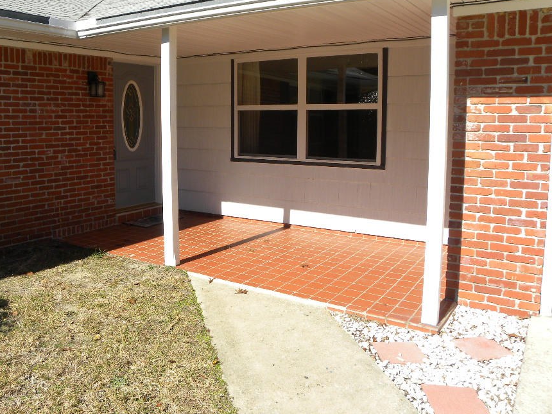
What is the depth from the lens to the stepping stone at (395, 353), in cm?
315.2
